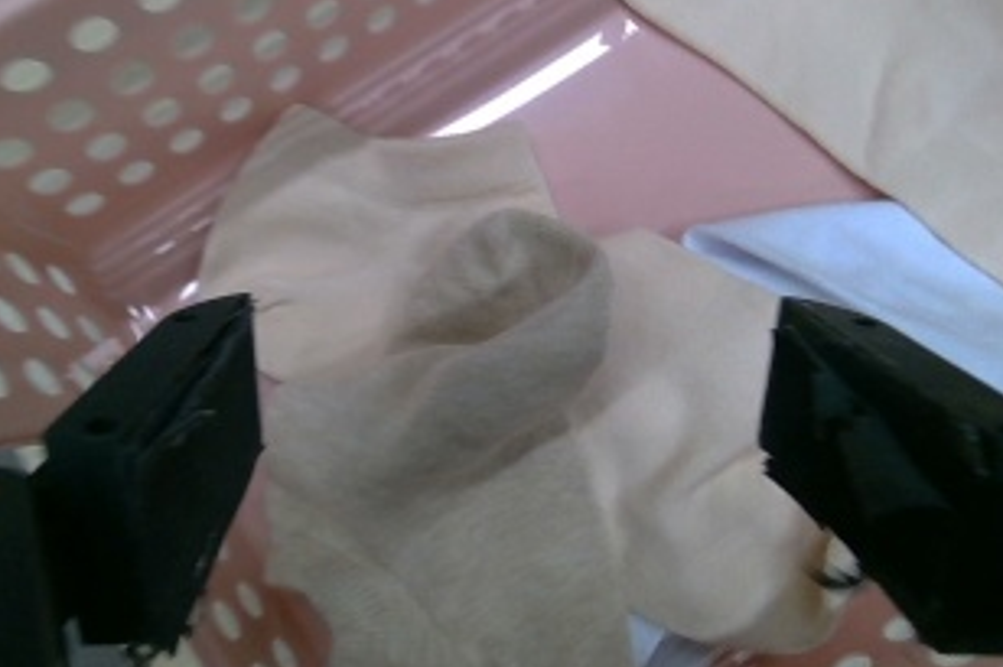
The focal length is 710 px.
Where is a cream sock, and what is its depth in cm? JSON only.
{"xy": [441, 541], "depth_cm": 15.8}
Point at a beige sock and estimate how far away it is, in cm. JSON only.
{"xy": [916, 50], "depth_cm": 20.3}
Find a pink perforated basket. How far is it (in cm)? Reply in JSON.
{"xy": [11, 167], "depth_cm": 15.1}
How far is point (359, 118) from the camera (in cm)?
20.3
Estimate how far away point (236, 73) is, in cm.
17.0
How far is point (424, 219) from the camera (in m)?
0.194
